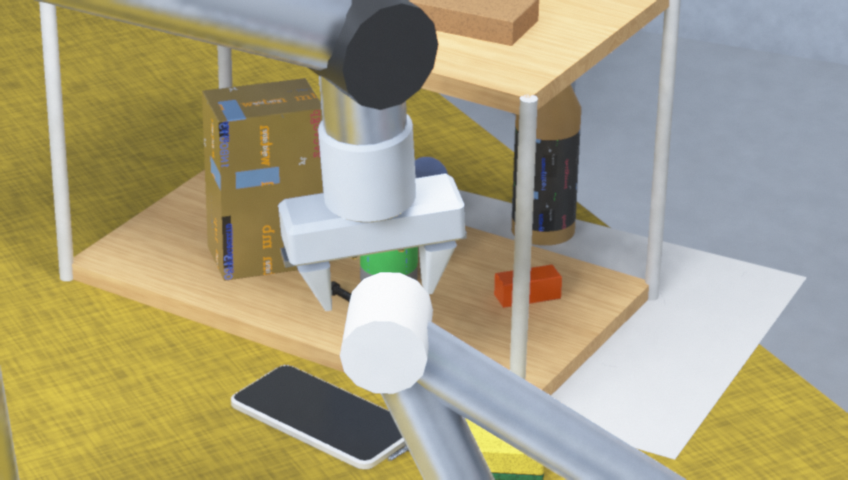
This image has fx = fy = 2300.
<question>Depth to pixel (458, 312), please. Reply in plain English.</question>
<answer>About 2.04 m from the camera.</answer>
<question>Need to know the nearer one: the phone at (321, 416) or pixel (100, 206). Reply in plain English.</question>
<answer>The phone at (321, 416), I think.</answer>
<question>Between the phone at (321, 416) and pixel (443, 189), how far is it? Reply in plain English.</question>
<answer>Best guess: 0.33 m.</answer>
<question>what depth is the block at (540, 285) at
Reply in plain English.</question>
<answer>Estimated at 2.04 m.</answer>
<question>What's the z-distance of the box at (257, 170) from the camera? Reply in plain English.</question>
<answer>About 2.03 m.</answer>
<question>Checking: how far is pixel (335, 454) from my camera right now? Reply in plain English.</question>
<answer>Estimated at 1.86 m.</answer>
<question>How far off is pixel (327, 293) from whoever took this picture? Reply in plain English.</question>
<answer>Close to 1.66 m.</answer>
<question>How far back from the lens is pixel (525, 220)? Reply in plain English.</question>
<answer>That's 1.80 m.</answer>
